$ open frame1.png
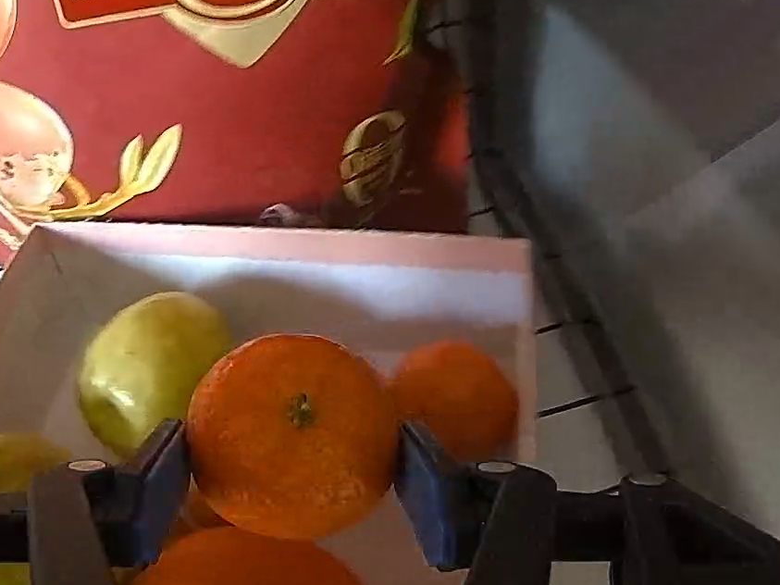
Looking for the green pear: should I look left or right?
left
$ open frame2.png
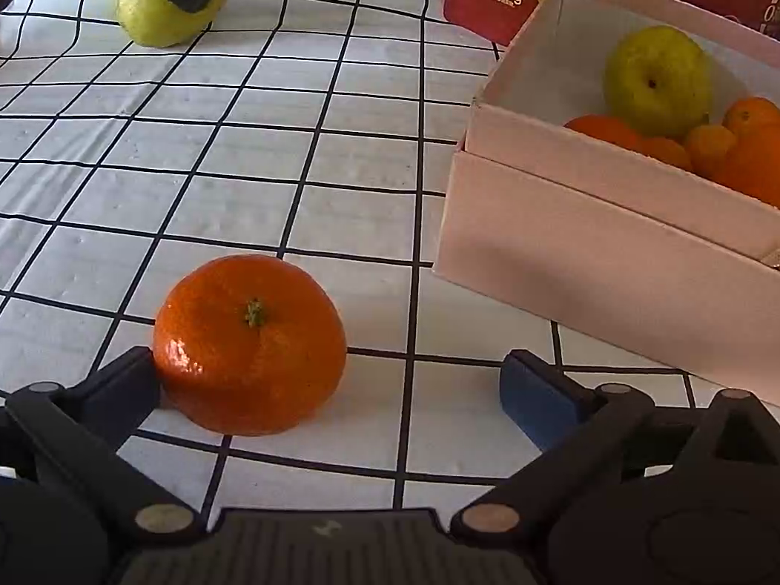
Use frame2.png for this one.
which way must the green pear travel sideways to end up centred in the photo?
left
